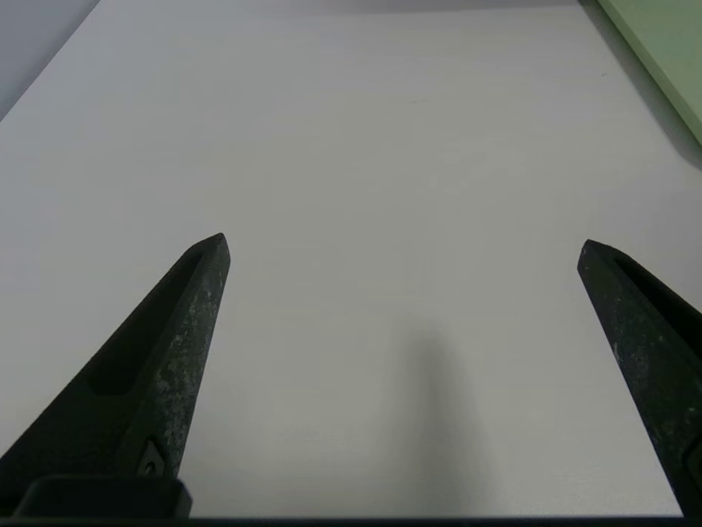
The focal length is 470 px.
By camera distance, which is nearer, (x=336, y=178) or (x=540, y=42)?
(x=336, y=178)

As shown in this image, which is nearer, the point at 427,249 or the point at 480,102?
the point at 427,249

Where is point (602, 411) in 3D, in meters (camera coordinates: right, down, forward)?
(0.090, 0.053, 0.164)

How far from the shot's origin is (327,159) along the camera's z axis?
265 mm

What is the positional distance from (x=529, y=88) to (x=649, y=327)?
0.246 metres

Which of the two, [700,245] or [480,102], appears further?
[480,102]

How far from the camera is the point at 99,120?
1.011 feet

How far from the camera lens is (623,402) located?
0.541 ft

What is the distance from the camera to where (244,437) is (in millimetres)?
169

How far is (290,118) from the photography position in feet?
0.959

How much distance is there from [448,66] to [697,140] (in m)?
0.155

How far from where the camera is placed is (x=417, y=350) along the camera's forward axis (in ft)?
0.608

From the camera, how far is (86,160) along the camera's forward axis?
0.924 feet

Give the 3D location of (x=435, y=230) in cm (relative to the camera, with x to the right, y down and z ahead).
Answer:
(4.1, -1.6, 22.5)

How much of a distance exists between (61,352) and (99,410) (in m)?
0.152

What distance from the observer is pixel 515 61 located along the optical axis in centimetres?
31.5

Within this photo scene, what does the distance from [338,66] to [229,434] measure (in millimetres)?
255
